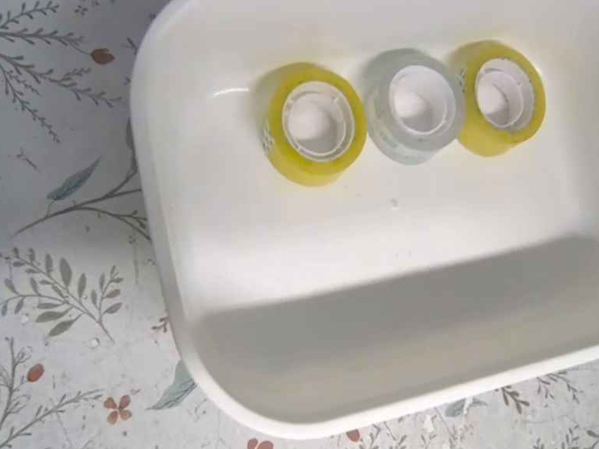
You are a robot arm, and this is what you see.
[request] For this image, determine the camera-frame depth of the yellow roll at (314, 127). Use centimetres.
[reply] 26.1 centimetres
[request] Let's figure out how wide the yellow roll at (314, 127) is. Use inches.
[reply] 2.0 inches
